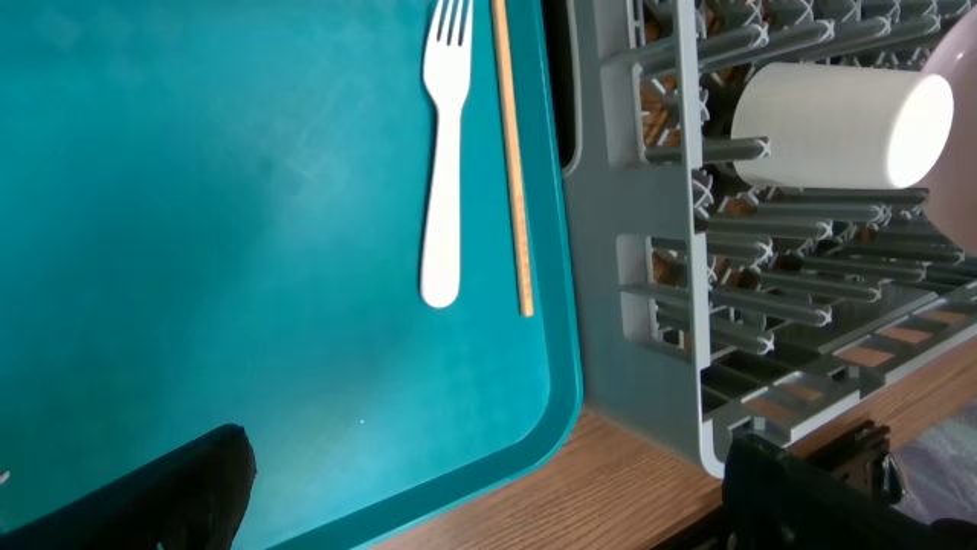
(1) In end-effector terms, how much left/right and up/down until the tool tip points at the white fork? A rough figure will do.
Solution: 2 cm to the left, 7 cm up.
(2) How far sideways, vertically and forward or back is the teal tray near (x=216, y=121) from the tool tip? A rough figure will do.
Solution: 12 cm to the left, 4 cm up, 16 cm forward.
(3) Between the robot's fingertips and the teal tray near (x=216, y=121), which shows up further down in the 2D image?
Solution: The robot's fingertips.
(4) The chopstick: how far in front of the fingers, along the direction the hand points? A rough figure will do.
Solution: 22 cm.
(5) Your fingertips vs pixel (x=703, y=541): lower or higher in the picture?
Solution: Higher.
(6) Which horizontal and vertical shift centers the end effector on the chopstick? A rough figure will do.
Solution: 1 cm to the right, 6 cm up.
